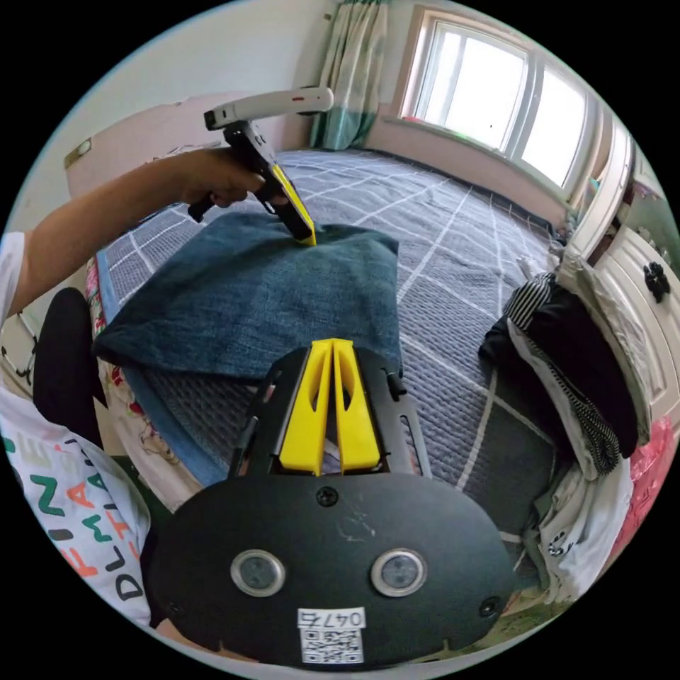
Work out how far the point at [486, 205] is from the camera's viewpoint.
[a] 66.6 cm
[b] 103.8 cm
b
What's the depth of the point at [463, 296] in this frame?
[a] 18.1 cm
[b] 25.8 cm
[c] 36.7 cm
c
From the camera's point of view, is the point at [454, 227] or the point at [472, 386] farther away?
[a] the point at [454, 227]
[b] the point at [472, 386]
a
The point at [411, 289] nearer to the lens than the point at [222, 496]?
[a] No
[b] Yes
a
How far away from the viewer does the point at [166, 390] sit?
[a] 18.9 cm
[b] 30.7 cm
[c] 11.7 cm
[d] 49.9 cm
a
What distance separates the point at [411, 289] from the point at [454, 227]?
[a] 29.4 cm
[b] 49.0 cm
b
